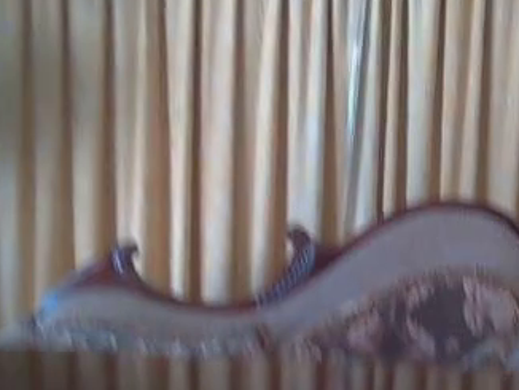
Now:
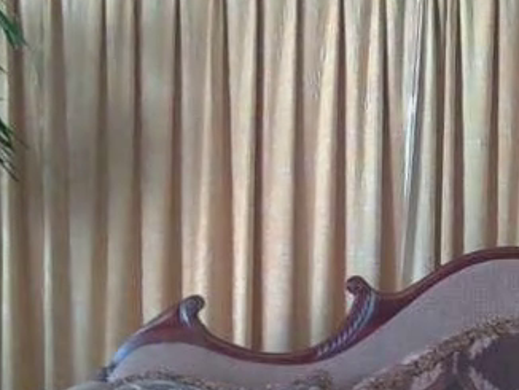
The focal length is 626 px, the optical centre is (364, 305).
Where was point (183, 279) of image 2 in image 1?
[118, 224]
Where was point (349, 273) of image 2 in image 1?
[290, 222]
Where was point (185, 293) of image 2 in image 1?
[120, 239]
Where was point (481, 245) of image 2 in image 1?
[423, 197]
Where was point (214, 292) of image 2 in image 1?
[150, 238]
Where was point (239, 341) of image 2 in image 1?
[176, 288]
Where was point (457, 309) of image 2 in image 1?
[397, 260]
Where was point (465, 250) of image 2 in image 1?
[407, 202]
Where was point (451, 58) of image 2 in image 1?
[397, 3]
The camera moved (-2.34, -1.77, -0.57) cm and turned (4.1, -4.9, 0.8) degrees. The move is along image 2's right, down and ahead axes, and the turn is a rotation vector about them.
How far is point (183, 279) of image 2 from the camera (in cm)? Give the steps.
Same point in image 1: (118, 224)
Lens distortion: small
Without the rotation = (118, 224) rotated by (-4.1, 4.9, -0.8) degrees = (179, 274)
Parallax in y = 274 - 279 = -5 px, too small to triangulate
Estimated depth ~ 269.3 cm
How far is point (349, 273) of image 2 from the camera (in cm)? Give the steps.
Same point in image 1: (290, 222)
Lens distortion: small
Without the rotation = (290, 222) rotated by (-4.1, 4.9, -0.8) degrees = (343, 268)
Parallax in x = 343 - 349 = -6 px, too small to triangulate
Estimated depth ~ 256.9 cm
